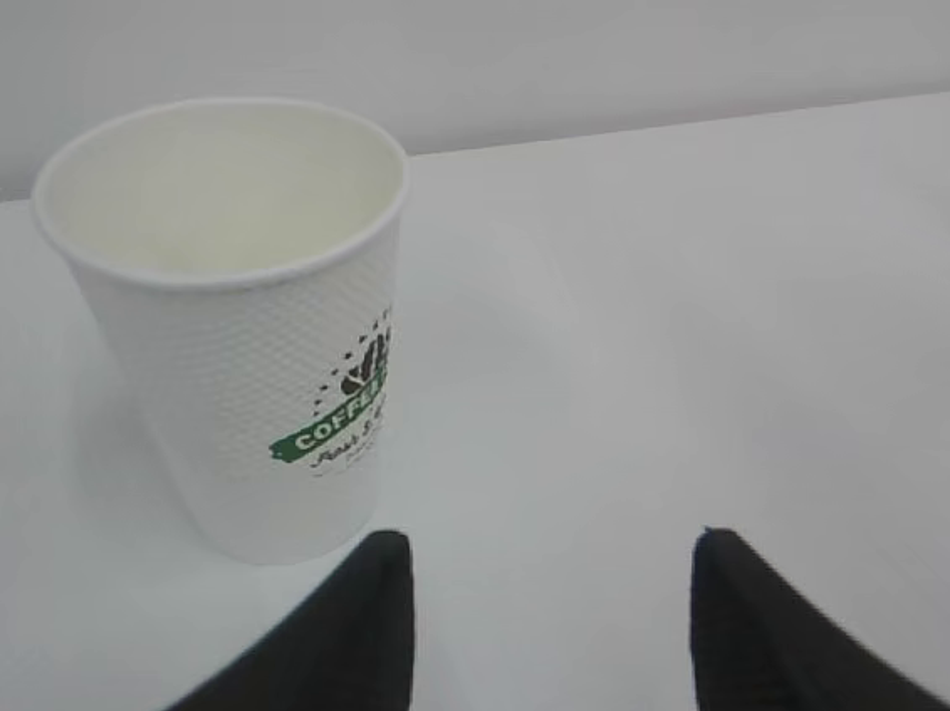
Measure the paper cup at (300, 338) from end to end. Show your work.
Real span ≈ 11.8 cm
Opposite edges: (177, 105), (375, 480)
Span in the image = sqrt((375 - 177)^2 + (480 - 105)^2) = 424 px
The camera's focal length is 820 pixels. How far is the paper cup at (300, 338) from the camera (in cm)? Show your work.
Depth = focal length * real span / span in the image = 820 * 11.8 / 424 = 22.8 cm
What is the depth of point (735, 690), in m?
0.096
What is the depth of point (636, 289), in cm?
37.4
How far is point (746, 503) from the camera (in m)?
0.281
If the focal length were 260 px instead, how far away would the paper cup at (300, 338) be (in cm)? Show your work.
Depth = focal length * real span / span in the image = 260 * 11.8 / 424 = 7.2 cm
